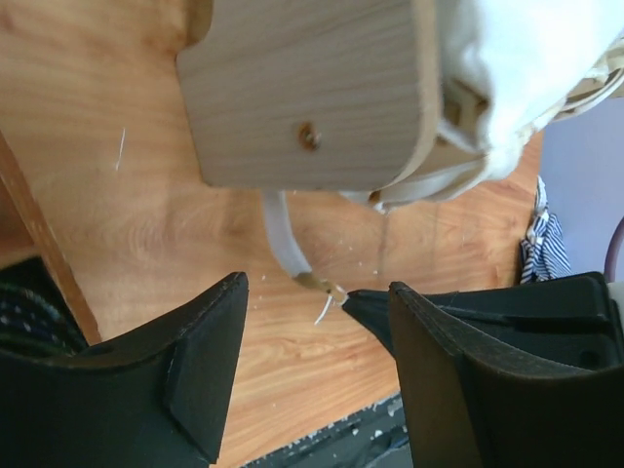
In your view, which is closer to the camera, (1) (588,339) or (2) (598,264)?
(1) (588,339)

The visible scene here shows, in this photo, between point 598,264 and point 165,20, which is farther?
point 598,264

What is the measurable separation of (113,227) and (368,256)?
0.727 ft

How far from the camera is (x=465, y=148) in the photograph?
0.534 ft

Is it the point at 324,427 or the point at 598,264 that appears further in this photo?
the point at 598,264

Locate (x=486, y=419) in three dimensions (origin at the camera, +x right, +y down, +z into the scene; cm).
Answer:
(2.7, 3.0, 6.1)

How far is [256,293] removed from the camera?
0.267 m

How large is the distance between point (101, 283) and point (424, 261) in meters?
0.331

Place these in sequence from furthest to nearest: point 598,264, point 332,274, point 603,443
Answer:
point 598,264
point 332,274
point 603,443

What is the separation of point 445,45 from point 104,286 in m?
0.197

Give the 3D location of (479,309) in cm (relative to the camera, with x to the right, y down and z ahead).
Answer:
(8.2, 3.7, 19.3)

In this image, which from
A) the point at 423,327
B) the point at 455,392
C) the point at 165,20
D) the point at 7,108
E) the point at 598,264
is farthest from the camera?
the point at 598,264

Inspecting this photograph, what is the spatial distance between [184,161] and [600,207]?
0.782 m

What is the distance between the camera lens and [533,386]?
0.156 feet

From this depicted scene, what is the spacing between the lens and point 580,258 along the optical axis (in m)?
0.729

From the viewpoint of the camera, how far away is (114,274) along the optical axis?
0.199 meters

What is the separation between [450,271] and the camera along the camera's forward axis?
18.94 inches

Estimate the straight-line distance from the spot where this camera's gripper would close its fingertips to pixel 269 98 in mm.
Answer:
83

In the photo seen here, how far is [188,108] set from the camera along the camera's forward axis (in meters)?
0.215

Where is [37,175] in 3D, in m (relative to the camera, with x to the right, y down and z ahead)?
(-0.127, -0.028, 0.171)

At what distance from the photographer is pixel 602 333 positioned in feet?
0.570

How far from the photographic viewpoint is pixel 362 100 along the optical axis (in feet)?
0.441

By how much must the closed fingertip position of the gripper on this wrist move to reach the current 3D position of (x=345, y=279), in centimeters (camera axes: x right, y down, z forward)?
(2.5, 1.8, 18.6)

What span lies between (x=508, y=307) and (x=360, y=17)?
0.151 m

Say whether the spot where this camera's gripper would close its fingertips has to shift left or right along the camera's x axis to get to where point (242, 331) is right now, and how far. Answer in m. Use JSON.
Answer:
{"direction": "left", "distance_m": 0.027}

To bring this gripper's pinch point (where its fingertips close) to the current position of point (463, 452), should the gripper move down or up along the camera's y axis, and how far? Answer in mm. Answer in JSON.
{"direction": "down", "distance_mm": 23}

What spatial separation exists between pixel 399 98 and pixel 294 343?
221 mm
